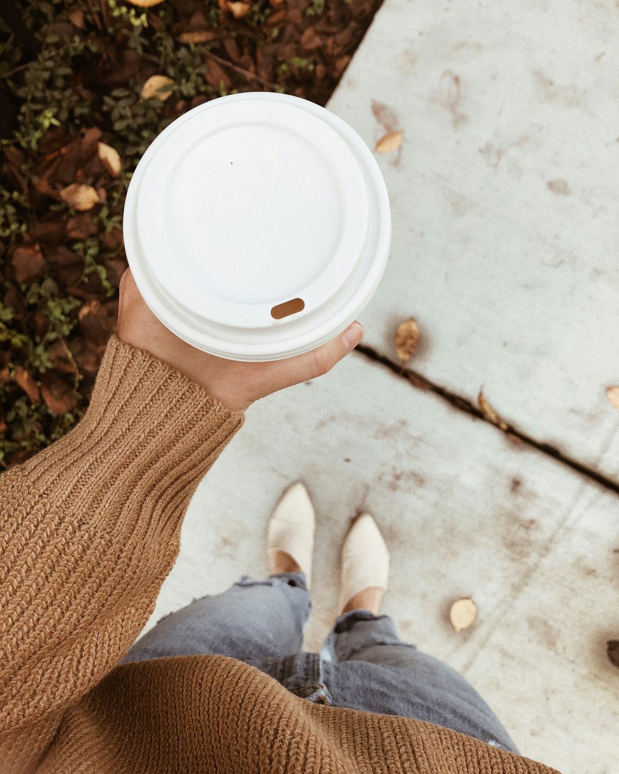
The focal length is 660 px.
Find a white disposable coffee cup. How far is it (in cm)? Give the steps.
Location: (257, 226)
Edges: (183, 337), (330, 112)
Size in the image = √((330 - 183)² + (337 - 112)²) = 269 px
True size ≈ 9.0 cm
Depth = focal length · true size / size in the image = 660 · 9.0 / 269 = 22.1 cm
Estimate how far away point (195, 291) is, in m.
0.216
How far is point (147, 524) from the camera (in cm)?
23.9
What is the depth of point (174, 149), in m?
0.225
